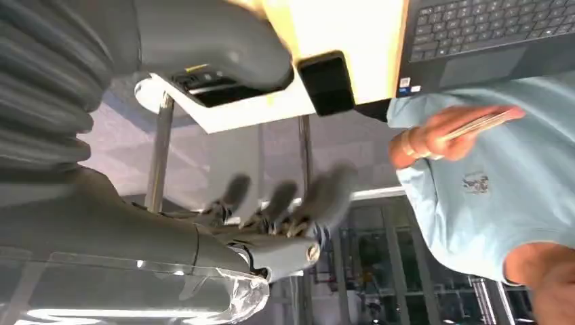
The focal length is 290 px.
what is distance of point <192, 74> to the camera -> 16.7 inches
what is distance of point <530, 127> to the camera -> 22.7 inches
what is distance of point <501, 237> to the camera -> 22.2 inches
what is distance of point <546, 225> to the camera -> 20.8 inches
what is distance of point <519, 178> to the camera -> 22.4 inches
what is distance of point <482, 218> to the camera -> 23.3 inches
